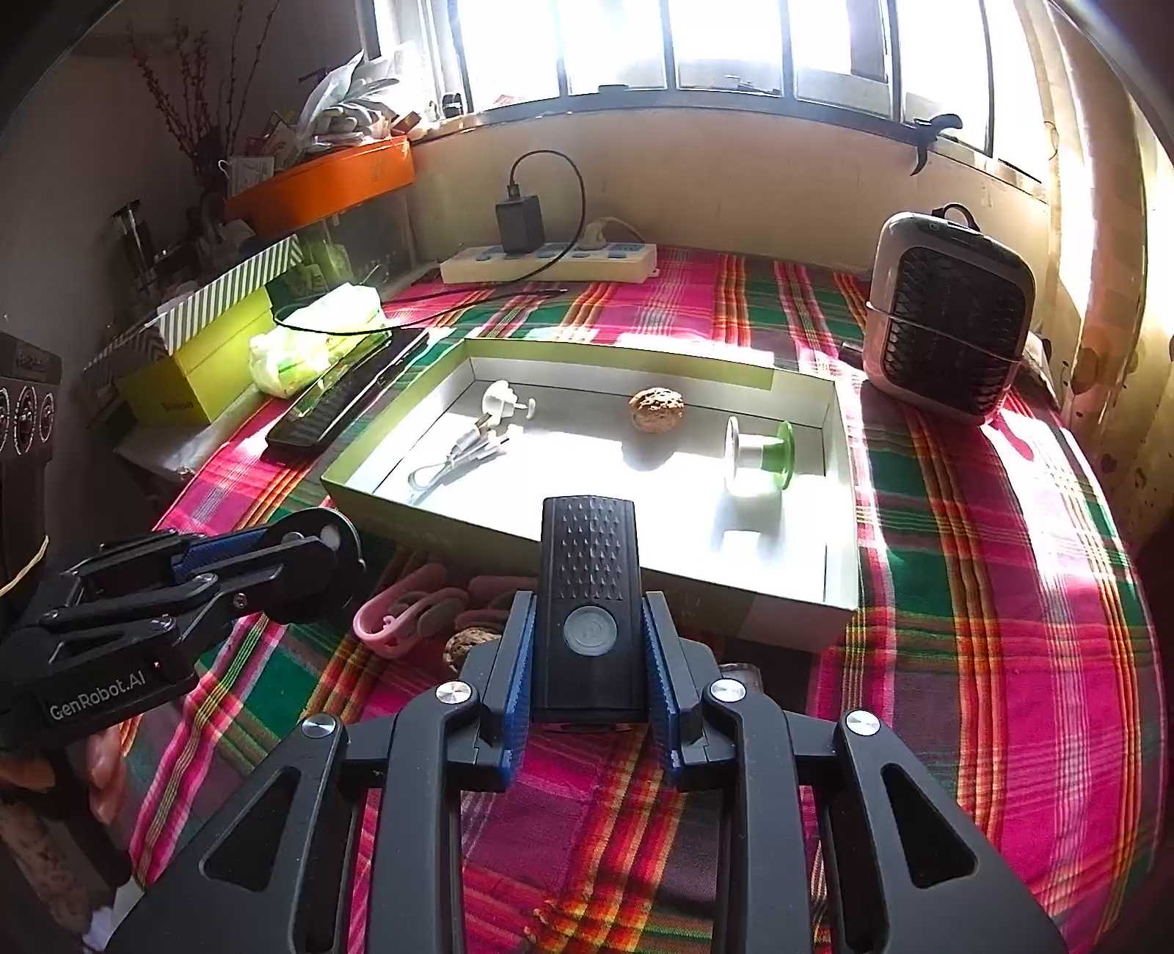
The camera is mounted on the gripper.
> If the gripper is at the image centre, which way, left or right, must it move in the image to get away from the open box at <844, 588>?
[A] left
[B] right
A
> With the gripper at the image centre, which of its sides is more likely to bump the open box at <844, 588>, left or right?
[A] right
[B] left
A
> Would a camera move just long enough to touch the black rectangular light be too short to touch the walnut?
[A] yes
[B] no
A
